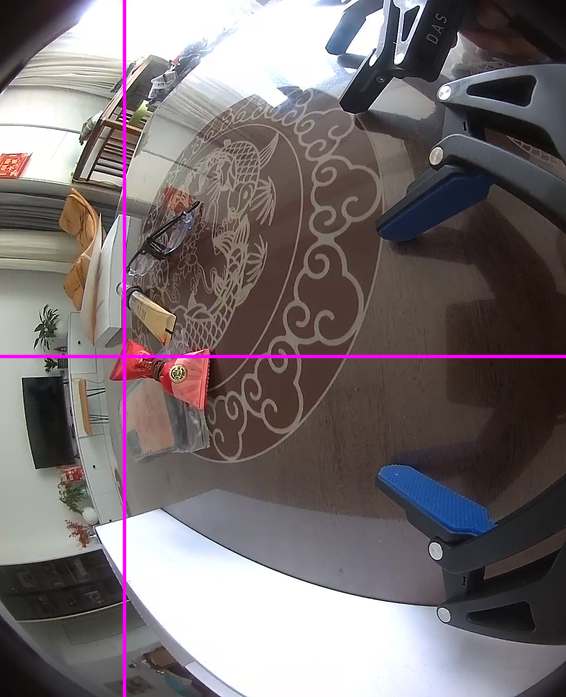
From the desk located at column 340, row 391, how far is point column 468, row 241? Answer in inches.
3.7 inches.

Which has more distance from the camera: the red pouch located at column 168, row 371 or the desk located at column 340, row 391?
The red pouch.

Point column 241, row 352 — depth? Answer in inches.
6.7 inches.

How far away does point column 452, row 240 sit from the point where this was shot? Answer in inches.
3.8 inches.

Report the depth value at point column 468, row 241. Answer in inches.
3.6 inches.

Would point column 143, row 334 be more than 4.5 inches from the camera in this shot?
Yep.

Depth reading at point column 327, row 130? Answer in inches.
5.1 inches.

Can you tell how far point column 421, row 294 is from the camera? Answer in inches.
4.2 inches.

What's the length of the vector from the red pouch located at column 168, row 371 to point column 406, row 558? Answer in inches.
7.7 inches.

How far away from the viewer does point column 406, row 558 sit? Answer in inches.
4.1 inches.

